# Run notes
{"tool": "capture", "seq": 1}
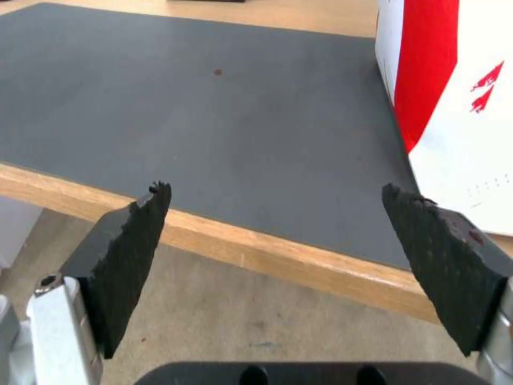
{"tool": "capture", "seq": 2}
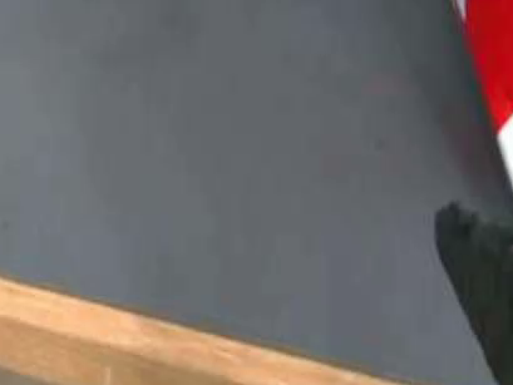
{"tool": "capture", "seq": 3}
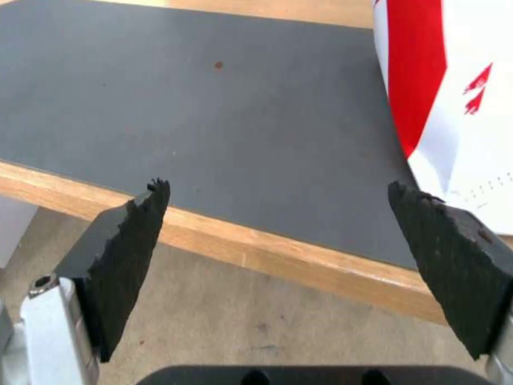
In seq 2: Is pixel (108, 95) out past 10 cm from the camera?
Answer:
yes
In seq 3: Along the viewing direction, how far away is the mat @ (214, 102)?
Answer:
35.4 cm
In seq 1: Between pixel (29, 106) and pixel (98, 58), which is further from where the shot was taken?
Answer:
pixel (98, 58)
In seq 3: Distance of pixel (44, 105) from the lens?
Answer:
35.0 cm
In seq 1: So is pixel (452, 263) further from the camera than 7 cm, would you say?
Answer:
yes
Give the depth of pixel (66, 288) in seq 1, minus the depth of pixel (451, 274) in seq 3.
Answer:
-2.2 cm
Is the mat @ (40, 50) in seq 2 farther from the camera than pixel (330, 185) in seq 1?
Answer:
yes
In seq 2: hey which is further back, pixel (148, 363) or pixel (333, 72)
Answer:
pixel (333, 72)
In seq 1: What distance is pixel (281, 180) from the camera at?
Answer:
27.1 cm
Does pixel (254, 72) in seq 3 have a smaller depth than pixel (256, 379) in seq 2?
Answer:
no
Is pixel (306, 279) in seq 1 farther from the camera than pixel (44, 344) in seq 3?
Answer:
yes
